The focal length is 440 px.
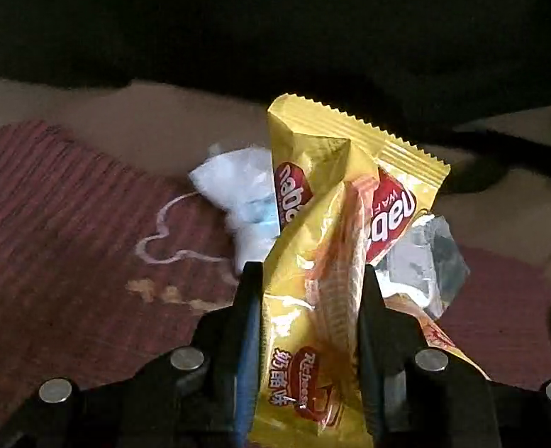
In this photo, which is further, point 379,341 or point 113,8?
point 113,8

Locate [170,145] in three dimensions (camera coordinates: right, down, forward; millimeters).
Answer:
(-101, -73, 404)

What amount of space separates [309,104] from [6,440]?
0.12 m

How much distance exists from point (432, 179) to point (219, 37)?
0.23 meters

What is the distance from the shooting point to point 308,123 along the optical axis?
126mm

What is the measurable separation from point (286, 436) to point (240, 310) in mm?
33

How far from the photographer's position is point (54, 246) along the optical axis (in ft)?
1.05

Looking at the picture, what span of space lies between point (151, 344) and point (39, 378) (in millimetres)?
78

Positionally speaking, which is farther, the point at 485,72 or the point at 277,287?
the point at 485,72

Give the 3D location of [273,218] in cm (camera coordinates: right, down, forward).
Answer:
(-0.2, -0.4, 34.5)

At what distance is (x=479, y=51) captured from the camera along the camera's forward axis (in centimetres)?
27.3

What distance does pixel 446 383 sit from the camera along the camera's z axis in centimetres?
7.2

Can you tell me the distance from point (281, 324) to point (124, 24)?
0.32m

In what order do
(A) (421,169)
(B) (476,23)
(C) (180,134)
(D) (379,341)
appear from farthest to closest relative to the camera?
(C) (180,134) → (B) (476,23) → (A) (421,169) → (D) (379,341)

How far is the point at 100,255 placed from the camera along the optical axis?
0.32 metres

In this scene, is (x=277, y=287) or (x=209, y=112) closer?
(x=277, y=287)

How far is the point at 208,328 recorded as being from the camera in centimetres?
9.8

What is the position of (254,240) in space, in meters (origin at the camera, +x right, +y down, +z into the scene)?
(-0.015, 0.012, 0.328)

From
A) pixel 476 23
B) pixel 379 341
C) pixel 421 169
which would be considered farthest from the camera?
pixel 476 23

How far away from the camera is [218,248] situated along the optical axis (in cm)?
35.4

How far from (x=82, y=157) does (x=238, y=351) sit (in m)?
0.38

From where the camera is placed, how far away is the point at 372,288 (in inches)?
4.22

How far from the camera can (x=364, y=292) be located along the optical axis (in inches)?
4.08
